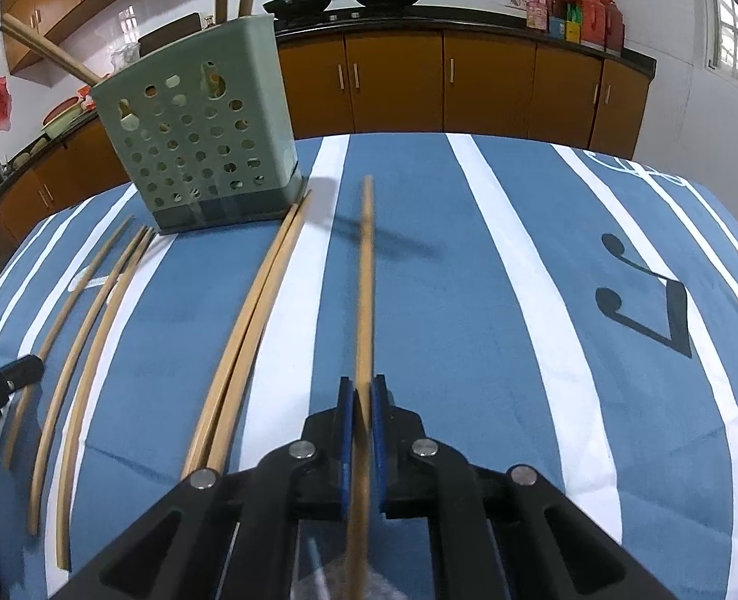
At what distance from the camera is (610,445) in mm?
100

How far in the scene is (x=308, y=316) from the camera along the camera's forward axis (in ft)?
0.522

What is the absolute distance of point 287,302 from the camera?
0.166 meters

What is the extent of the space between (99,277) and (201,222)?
0.110m

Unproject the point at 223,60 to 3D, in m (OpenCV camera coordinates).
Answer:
(-0.080, -0.134, 0.127)

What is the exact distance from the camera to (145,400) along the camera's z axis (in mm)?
130

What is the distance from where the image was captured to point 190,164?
0.182 m

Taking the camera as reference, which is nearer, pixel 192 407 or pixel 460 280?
pixel 192 407

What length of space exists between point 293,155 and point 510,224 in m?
0.164

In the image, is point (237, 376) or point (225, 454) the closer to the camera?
point (225, 454)

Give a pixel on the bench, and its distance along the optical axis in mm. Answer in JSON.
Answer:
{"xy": [494, 333], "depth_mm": 145}

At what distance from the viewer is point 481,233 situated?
0.638ft

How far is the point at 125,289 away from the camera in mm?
186

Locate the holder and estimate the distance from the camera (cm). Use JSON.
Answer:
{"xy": [206, 144], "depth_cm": 17.2}

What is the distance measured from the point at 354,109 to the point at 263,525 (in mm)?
1375

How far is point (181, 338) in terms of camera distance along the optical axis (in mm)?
155

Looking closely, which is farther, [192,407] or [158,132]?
[158,132]

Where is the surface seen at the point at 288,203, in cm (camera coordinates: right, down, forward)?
(-5.7, -6.9, 21.6)

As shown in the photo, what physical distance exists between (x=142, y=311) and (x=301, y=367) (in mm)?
124
